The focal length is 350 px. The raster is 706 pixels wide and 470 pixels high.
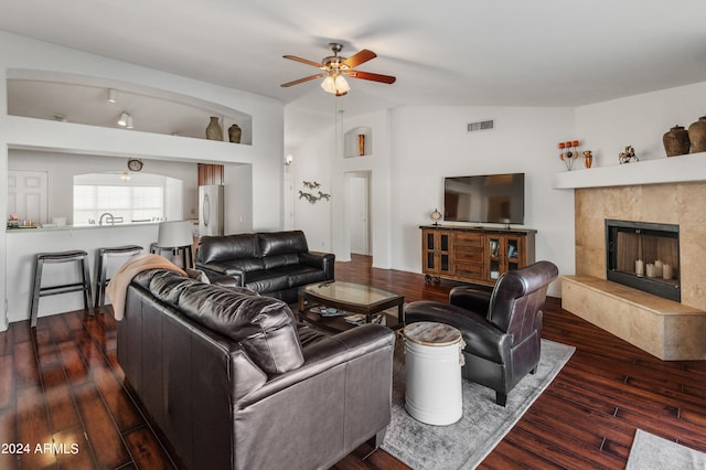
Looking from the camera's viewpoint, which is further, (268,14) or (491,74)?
(491,74)

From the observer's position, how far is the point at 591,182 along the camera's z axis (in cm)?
429

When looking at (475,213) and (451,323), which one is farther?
(475,213)

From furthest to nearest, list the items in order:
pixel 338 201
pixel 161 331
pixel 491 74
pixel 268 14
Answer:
pixel 338 201 > pixel 491 74 > pixel 268 14 > pixel 161 331

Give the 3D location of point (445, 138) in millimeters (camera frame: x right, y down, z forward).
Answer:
(1616, -1693, 6223)

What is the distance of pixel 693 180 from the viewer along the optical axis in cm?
314

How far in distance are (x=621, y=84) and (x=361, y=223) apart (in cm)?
620

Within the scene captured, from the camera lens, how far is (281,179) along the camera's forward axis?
20.4 feet

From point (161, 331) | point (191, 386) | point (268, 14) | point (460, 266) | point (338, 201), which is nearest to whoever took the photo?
point (191, 386)

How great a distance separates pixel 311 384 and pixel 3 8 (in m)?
4.17

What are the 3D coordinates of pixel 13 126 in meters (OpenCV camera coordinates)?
(-3.55, -1.14, 3.71)

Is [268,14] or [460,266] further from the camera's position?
[460,266]

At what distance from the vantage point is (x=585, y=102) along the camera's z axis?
455 centimetres

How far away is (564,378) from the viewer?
2.75 metres

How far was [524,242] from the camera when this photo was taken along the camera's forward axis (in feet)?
16.4

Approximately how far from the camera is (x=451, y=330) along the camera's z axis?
90.7 inches

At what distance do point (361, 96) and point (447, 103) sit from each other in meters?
1.43

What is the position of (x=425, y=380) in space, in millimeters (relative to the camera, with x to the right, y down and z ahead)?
(438, 880, 2152)

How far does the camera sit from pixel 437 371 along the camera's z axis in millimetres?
2113

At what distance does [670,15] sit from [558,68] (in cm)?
115

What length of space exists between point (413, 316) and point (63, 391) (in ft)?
8.43

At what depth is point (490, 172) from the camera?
5738 mm

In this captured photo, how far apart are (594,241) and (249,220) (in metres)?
5.04
